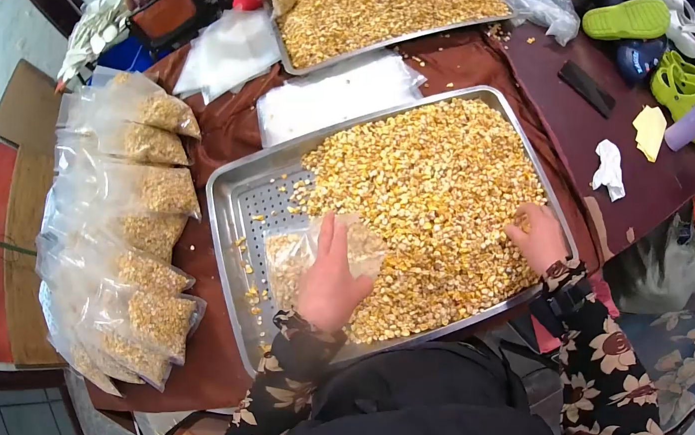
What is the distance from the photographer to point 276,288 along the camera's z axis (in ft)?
1.62

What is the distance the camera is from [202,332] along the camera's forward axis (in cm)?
54.0

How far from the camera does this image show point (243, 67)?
0.66 metres

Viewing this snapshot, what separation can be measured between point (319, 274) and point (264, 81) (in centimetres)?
49.4

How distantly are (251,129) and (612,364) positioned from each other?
0.72m

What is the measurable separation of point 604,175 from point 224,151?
79.8 cm

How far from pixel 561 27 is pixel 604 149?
337mm

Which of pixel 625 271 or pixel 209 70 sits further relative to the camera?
pixel 625 271

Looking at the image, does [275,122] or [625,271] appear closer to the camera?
[275,122]

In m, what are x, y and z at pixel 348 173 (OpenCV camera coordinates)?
(0.001, -0.073, 0.514)

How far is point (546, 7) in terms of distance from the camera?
0.55 m

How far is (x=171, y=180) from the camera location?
0.55 metres

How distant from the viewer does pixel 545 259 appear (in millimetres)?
331

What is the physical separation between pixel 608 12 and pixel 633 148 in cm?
42.7

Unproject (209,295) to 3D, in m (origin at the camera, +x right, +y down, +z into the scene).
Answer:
(-0.275, 0.153, 0.552)

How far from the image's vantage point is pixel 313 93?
59.1 centimetres

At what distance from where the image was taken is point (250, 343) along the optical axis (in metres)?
0.48

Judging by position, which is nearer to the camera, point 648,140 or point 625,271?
point 648,140

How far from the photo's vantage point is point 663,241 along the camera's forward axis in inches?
25.61

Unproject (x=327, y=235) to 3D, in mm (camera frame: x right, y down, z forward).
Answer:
(-24, 22, 372)

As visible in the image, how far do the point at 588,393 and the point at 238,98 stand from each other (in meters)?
0.82
